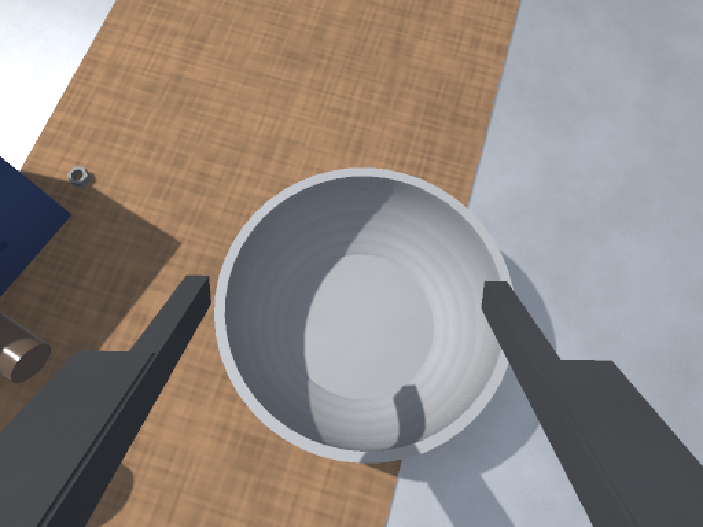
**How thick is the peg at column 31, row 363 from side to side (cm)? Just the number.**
2.1

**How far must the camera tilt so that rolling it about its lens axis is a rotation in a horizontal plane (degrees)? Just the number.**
18

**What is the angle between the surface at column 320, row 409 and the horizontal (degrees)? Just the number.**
46

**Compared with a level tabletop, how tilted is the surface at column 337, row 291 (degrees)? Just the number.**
0

